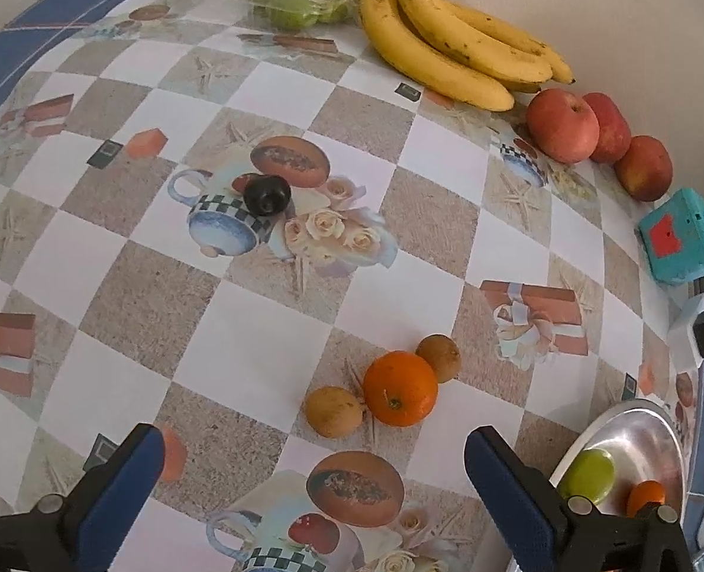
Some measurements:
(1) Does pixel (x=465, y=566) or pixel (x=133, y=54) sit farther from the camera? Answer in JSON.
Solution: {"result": "pixel (x=133, y=54)"}
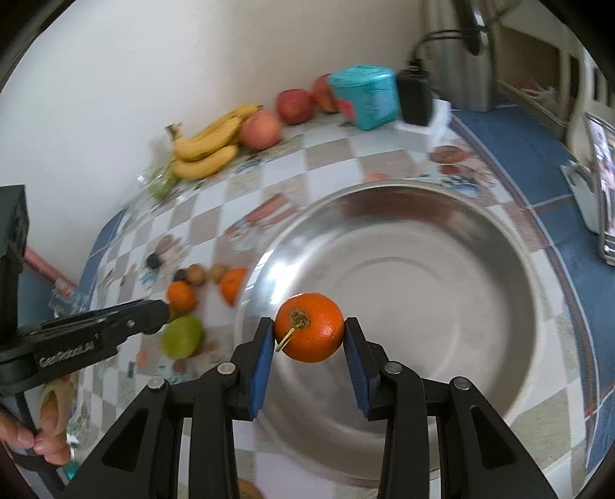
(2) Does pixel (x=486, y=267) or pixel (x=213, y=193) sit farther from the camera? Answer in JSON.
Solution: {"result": "pixel (x=213, y=193)"}
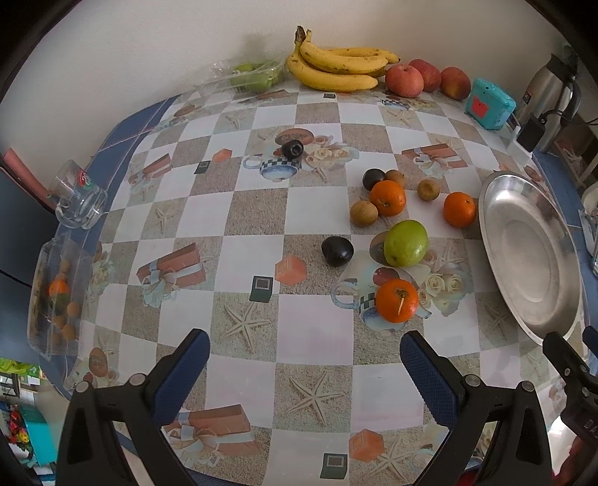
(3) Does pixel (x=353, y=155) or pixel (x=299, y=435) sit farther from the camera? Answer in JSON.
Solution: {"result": "pixel (x=353, y=155)"}
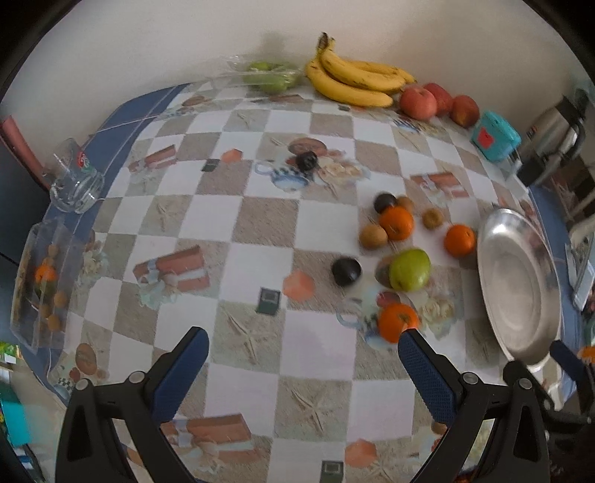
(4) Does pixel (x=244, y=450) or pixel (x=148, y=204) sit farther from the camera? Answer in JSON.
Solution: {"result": "pixel (x=148, y=204)"}
